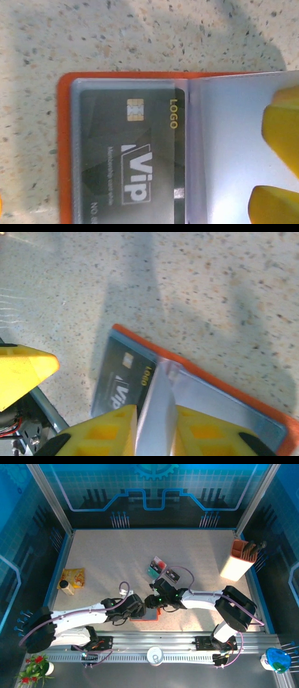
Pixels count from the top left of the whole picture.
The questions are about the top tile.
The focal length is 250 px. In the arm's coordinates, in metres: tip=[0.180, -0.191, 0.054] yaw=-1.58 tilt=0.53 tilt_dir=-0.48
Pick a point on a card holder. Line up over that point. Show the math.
Card holder: at (65, 145)
Going straight down, the gripper lands at: (107, 174)
Gap right in the picture ~ -0.020 m
Gap up in the picture ~ 0.014 m
Picture right, in the arm's axes = (cos(yaw), sin(yaw)) = (cos(-1.58), sin(-1.58)) = (-0.009, -1.000)
Picture up, in the arm's axes = (-sin(yaw), cos(yaw)) = (1.000, -0.009)
Move = gap right * picture right + gap up * picture up = -0.020 * (-0.009, -1.000) + 0.014 * (1.000, -0.009) = (0.014, 0.020) m
New position = tip + move = (0.180, -0.191) + (0.014, 0.020) = (0.194, -0.171) m
Distance to move = sqrt(0.014**2 + 0.020**2) = 0.024 m
Lined up before the move (within 0.02 m)? 0.024 >= 0.02, so no
